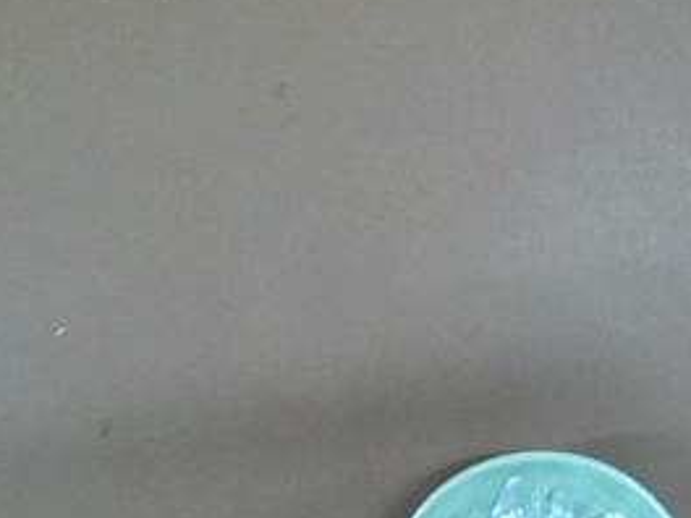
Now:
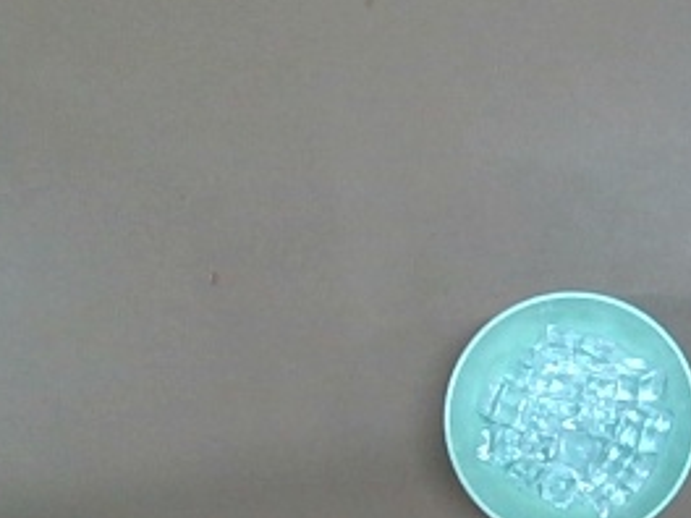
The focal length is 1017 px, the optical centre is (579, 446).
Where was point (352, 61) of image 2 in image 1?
[259, 164]
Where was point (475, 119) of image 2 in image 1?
[412, 230]
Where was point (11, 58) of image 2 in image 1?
out of view
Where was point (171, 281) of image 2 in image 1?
[52, 434]
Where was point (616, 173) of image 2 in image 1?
[586, 291]
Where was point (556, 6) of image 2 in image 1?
[506, 91]
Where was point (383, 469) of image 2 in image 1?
out of view
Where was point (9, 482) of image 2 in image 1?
out of view
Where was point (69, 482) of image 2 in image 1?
out of view
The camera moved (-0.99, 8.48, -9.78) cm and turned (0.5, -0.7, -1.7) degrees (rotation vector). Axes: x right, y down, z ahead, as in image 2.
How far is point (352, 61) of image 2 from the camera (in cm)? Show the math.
In image 1: (259, 164)
Lens distortion: small
With the camera's turn undone = (259, 164) rotated by (-0.5, 0.7, 1.7) degrees = (282, 165)
Shift in y = 165 - 61 = 104 px
Pixels from centre = 165 - 446 = -281 px
Depth = (focal length * move down - pixels from centre * move ahead) / shift = (1017 * 8.48 - (-281) * (-9.78)) / 104 = (8624.16 - 2748.18) / 104 = 5875.98 / 104 = 56.5 cm
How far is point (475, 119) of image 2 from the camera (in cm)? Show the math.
In image 1: (412, 230)
Lens distortion: small
With the camera's turn undone = (412, 230) rotated by (-0.5, 0.7, 1.7) degrees = (431, 235)
Shift in y = 235 - 119 = 116 px
Pixels from centre = 235 - 446 = -211 px
Depth = (focal length * move down - pixels from centre * move ahead) / shift = (1017 * 8.48 - (-211) * (-9.78)) / 116 = (8624.16 - 2063.58) / 116 = 6560.58 / 116 = 56.6 cm
